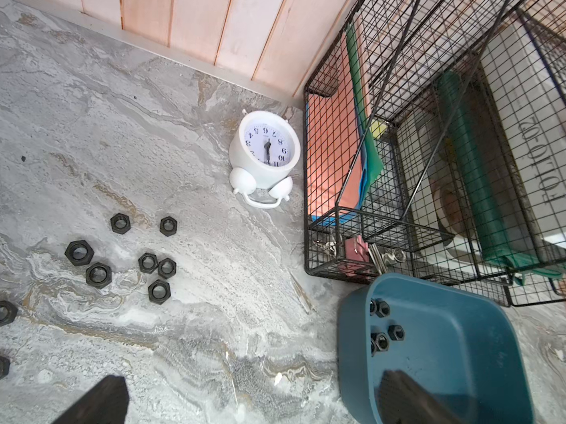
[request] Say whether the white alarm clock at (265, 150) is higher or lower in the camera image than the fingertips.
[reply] Higher
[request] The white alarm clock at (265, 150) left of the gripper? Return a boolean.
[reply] False
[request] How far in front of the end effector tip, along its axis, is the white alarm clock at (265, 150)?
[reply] 28.9 centimetres
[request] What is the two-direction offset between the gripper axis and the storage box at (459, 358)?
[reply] Right by 29.0 centimetres, then down by 23.4 centimetres
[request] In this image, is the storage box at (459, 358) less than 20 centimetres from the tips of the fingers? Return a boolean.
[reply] False
